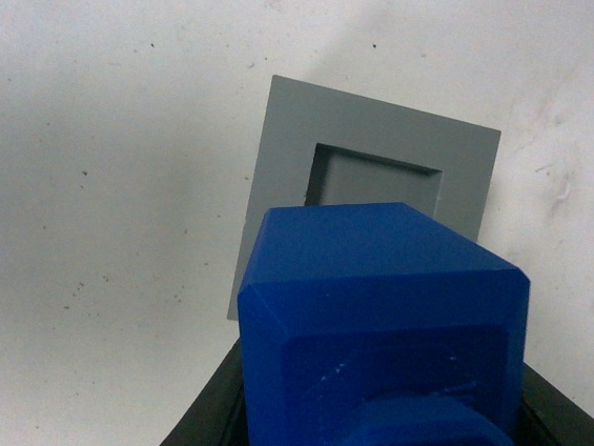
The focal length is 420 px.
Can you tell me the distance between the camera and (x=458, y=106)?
24.3 centimetres

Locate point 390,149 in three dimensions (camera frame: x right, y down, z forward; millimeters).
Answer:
(36, -28, 159)

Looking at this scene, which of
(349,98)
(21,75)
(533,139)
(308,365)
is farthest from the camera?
(533,139)

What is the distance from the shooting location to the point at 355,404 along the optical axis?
59 millimetres

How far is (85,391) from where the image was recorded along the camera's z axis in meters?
0.230

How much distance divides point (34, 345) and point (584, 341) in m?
0.324

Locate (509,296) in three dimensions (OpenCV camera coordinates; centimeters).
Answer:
(3.3, 1.1, 6.3)

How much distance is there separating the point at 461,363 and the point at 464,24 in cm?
23.9

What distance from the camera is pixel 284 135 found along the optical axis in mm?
157

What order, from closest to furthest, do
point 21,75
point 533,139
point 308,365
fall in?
point 308,365 → point 21,75 → point 533,139

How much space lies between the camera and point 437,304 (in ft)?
0.200

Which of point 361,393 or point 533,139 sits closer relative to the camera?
point 361,393

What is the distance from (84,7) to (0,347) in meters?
0.185

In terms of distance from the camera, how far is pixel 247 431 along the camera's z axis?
0.075m

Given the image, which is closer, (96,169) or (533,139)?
(96,169)

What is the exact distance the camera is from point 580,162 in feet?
0.820

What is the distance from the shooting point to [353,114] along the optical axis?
157mm

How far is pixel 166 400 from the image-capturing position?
0.235 metres

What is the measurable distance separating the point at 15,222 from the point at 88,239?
38mm

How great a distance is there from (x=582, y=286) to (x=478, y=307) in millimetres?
246

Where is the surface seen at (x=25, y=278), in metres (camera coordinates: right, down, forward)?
(-0.144, 0.029, 0.225)

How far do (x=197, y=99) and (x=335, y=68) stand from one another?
3.10 inches

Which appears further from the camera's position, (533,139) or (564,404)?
(533,139)
